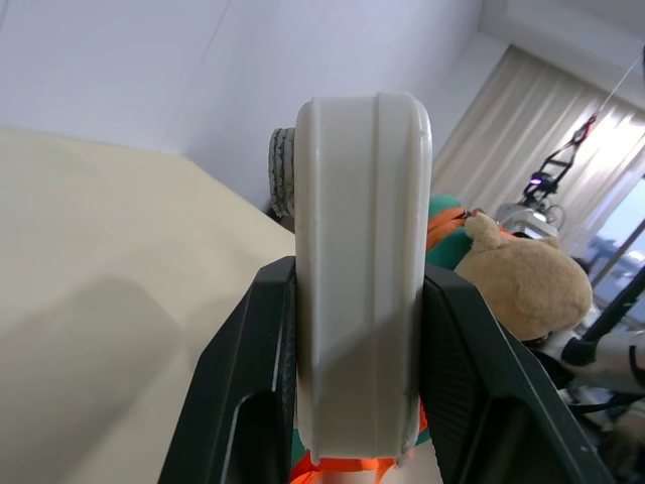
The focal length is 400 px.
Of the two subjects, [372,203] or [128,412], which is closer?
[372,203]

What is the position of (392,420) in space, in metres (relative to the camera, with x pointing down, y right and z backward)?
(0.037, 0.015, -0.083)

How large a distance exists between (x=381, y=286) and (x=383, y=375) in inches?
0.73

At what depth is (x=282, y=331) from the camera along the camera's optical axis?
66 millimetres

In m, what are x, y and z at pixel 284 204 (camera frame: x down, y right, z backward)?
(-0.009, -0.009, -0.093)

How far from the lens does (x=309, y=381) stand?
0.270 ft

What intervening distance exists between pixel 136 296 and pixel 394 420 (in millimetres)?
293

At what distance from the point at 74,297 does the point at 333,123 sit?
0.916ft

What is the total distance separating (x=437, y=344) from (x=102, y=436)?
0.211 meters

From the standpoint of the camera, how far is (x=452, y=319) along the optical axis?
68 millimetres

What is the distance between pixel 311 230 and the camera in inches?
3.11

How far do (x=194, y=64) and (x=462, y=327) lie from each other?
745mm

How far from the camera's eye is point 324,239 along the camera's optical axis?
7.9 cm

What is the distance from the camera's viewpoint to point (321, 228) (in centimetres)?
7.9

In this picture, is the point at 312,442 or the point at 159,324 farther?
the point at 159,324

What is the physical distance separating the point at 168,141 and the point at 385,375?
0.772 m

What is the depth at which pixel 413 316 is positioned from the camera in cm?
7.9

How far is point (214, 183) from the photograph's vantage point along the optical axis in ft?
2.334

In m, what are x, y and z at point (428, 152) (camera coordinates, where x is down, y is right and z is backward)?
(-0.018, 0.021, -0.079)

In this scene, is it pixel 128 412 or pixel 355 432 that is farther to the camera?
pixel 128 412

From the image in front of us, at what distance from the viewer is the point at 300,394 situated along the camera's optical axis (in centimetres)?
8.5
